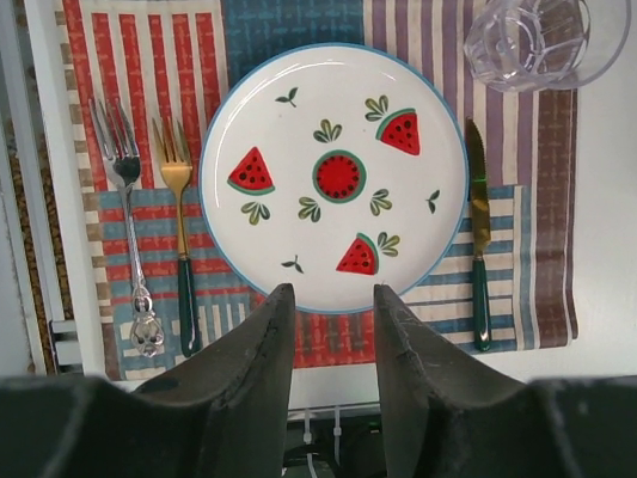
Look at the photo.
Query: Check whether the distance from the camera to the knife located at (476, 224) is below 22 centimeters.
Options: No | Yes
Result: No
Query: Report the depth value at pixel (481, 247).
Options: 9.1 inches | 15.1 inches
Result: 15.1 inches
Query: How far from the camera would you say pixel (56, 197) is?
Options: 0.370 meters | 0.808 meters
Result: 0.370 meters
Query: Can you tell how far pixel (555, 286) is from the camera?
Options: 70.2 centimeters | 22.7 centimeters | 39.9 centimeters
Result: 39.9 centimeters
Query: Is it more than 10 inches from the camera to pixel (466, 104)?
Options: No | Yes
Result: Yes
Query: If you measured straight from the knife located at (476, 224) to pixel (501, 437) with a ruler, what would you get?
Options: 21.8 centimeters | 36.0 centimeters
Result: 36.0 centimeters
